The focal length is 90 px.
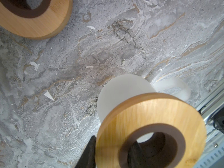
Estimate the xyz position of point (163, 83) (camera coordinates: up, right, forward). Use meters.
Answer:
(0.001, 0.096, 0.177)

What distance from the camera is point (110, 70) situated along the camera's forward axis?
0.161 meters

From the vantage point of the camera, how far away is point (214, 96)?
196 mm

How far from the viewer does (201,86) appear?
0.615 ft

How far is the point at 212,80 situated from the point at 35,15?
306 mm

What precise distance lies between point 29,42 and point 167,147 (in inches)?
8.46

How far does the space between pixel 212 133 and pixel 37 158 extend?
39.2 centimetres

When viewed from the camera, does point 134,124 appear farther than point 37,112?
No

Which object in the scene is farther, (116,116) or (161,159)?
(161,159)

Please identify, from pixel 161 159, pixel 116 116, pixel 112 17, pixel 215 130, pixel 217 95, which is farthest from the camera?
pixel 215 130

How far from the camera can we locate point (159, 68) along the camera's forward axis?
170 millimetres

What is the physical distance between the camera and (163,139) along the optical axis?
9.5cm

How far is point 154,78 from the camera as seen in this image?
173 mm

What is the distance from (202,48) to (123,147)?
20.8cm

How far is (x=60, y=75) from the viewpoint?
0.155 metres

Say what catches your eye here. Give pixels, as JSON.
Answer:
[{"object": "frosted white cup", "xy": [123, 93]}]

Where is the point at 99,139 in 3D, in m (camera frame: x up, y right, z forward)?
(-0.040, -0.010, 0.072)

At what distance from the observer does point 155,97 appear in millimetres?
71
